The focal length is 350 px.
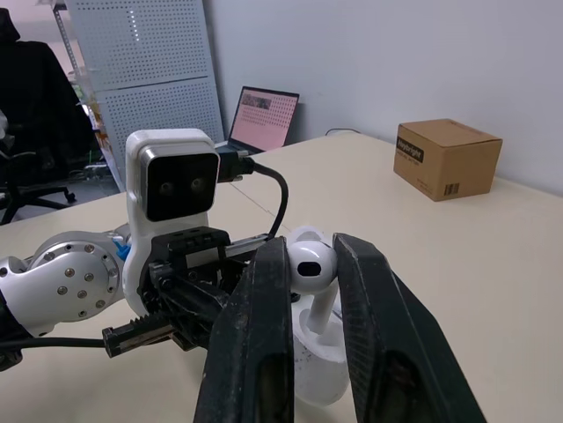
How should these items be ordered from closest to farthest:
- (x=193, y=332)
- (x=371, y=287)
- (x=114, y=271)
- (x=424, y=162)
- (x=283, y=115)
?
(x=371, y=287) < (x=193, y=332) < (x=114, y=271) < (x=424, y=162) < (x=283, y=115)

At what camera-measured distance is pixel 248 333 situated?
0.204ft

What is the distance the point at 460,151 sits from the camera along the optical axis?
49.3 centimetres

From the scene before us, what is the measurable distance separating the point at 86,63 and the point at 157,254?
49.74 inches

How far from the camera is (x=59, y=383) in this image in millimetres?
294

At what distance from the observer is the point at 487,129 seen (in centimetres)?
58.3

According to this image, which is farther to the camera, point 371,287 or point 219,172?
point 219,172

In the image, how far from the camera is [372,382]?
0.063m

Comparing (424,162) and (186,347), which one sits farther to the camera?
(424,162)

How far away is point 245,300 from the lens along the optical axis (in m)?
0.069

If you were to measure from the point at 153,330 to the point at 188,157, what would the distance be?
0.296 feet

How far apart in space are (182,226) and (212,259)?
0.028 meters

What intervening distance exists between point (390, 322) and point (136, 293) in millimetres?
180

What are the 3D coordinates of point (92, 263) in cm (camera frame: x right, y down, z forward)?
(-13.0, 3.5, 23.2)

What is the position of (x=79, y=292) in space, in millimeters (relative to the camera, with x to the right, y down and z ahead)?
(-140, 54, 233)

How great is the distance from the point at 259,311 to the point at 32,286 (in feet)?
0.725

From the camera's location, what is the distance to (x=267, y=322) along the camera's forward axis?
6.4 cm

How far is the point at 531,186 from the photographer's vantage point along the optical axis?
21.77 inches

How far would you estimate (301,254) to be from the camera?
0.093 meters

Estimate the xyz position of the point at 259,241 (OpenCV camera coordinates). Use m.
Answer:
(-0.015, 0.018, 0.214)

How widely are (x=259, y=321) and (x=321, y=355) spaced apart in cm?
6.6

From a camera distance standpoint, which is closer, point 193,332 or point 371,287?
point 371,287

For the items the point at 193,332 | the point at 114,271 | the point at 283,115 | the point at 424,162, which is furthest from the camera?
the point at 283,115
